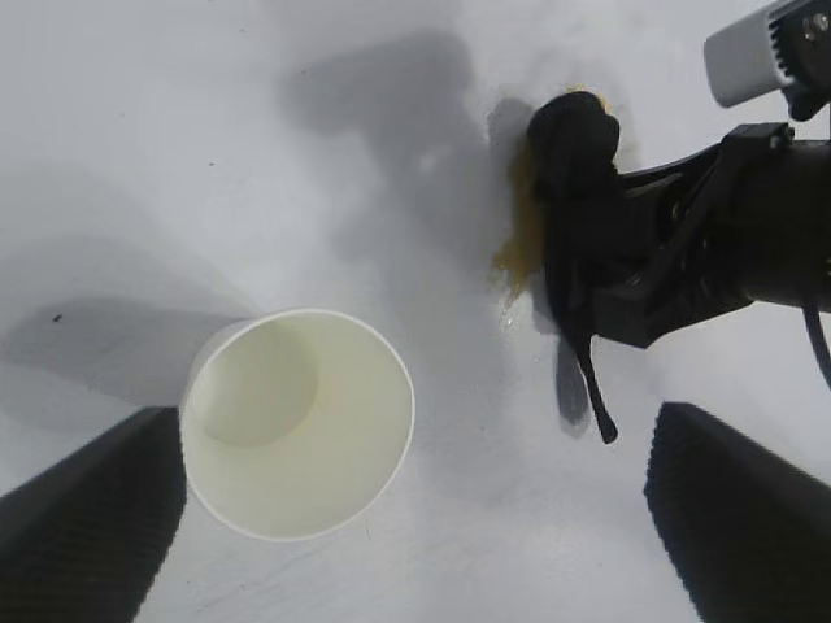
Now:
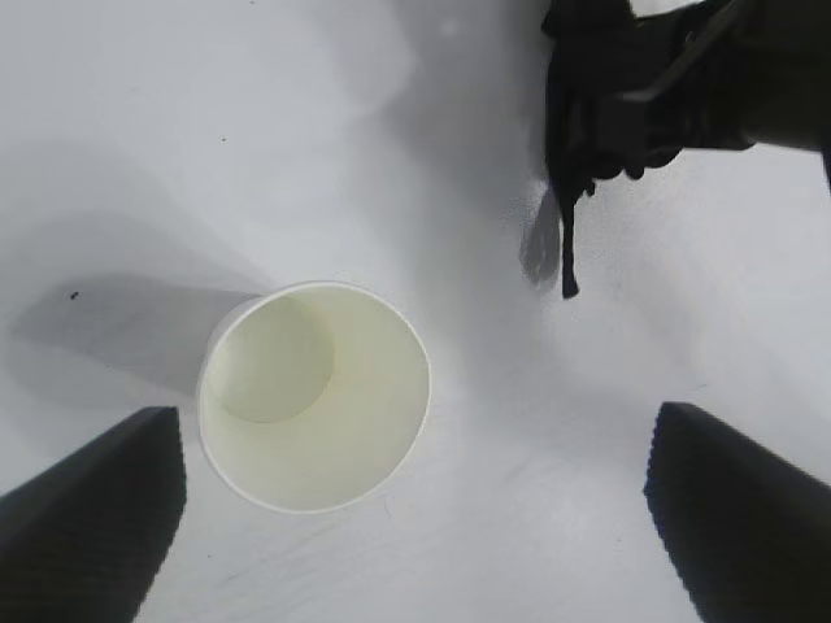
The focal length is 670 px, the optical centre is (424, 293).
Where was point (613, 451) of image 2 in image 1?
[593, 478]
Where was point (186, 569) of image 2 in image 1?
[163, 595]
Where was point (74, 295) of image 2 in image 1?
[58, 318]
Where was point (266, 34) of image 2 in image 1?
[257, 64]
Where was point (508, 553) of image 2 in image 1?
[488, 581]
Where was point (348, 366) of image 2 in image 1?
[331, 391]
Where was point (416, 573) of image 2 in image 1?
[396, 600]
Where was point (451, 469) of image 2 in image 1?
[432, 495]
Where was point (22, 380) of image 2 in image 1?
[3, 403]
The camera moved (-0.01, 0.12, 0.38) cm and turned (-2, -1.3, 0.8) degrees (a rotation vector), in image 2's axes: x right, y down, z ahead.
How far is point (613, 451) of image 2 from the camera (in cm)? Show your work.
In image 1: (593, 478)
Lens distortion: small
Without the rotation = (593, 478) rotated by (2, 1.3, -0.8) degrees = (610, 452)
Parallax in x = 610 - 613 = -3 px, too small to triangulate
Depth by eye ~ 34.9 cm
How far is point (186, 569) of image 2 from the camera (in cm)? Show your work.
In image 1: (163, 595)
Lens distortion: small
Without the rotation = (163, 595) rotated by (2, 1.3, -0.8) degrees = (188, 568)
Parallax in x = 188 - 186 = 2 px, too small to triangulate
Depth by eye ~ 26.1 cm
